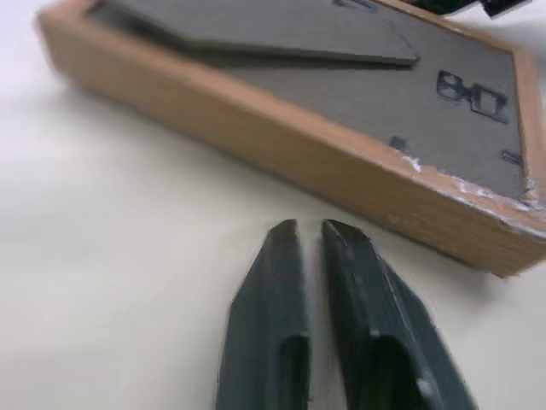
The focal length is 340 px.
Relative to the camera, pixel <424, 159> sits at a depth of 101 mm.
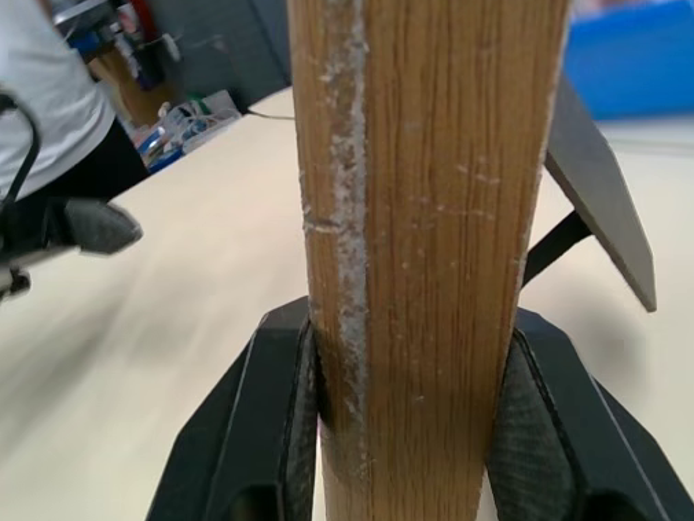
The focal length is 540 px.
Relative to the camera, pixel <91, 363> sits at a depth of 320 mm.
